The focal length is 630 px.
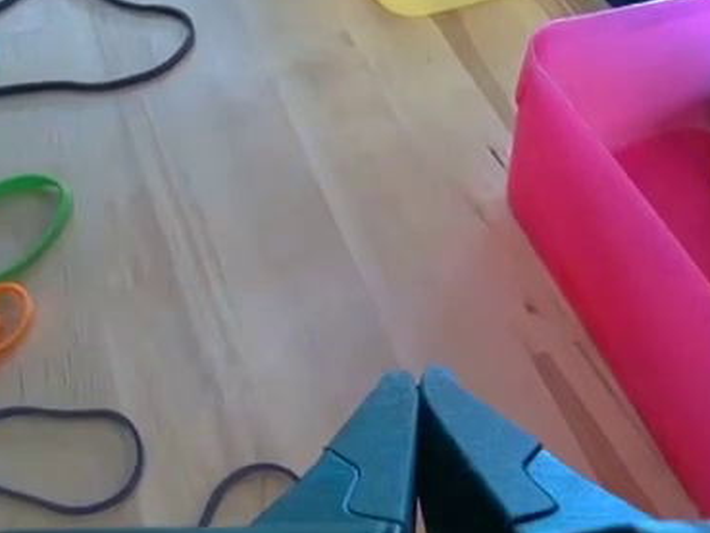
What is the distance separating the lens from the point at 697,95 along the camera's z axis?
0.858ft

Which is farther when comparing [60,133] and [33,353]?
[60,133]

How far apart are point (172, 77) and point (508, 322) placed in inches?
7.11

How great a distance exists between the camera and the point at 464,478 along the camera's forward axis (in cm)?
7.1

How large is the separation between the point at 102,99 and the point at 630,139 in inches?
8.87

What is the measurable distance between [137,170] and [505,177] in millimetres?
148

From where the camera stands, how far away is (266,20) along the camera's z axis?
0.306 m

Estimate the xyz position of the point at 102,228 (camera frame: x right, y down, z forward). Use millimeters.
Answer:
(-94, -14, 235)

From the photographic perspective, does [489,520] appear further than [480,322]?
No

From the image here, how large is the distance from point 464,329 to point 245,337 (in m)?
0.076

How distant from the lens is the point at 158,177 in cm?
24.9

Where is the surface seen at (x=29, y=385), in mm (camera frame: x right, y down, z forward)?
(-104, 38, 200)

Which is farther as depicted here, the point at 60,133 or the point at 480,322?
the point at 60,133

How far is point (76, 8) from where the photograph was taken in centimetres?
30.4

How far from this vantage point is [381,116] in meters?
0.274

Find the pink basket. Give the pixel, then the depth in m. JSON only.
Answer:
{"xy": [641, 251], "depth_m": 0.172}

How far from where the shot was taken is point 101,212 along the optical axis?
0.239m

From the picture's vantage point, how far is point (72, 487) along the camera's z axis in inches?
7.21
